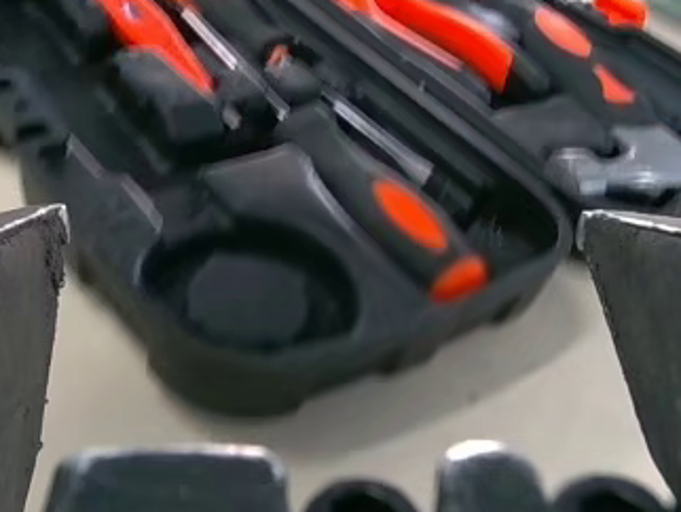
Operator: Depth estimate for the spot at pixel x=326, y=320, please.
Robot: about 22.7 cm
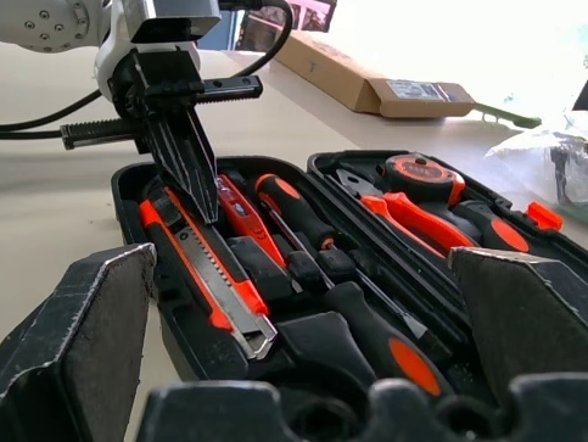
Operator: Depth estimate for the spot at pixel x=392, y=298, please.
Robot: about 27.3 cm
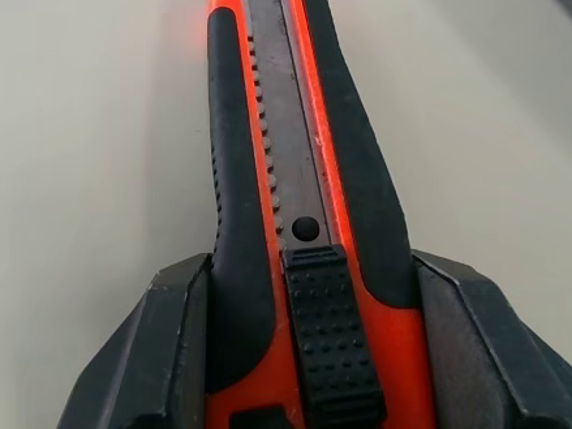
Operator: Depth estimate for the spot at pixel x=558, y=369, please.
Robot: about 6.5 cm
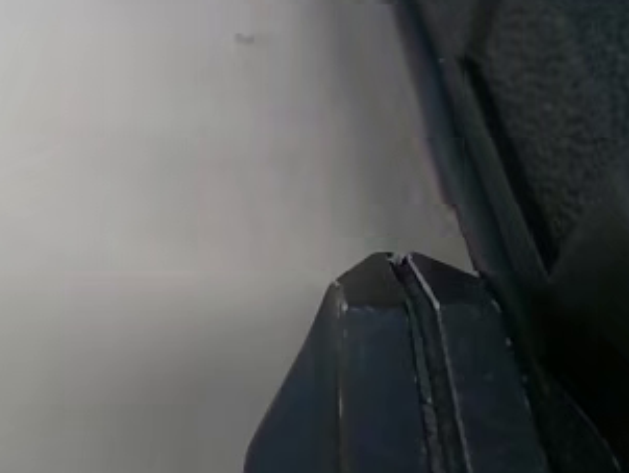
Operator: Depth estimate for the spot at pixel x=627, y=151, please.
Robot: about 6.3 cm
